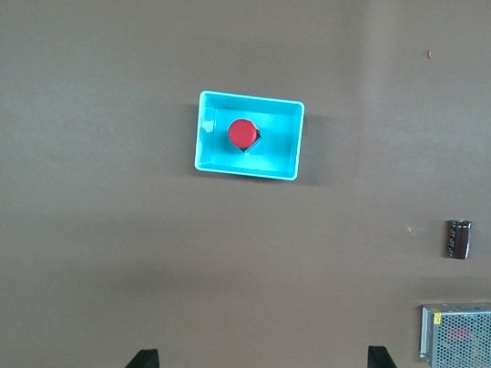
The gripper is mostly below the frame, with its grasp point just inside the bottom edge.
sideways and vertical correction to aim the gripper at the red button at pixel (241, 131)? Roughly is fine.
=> 5 centimeters left; 16 centimeters up
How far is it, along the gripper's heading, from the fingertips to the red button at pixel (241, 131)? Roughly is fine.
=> approx. 33 centimeters
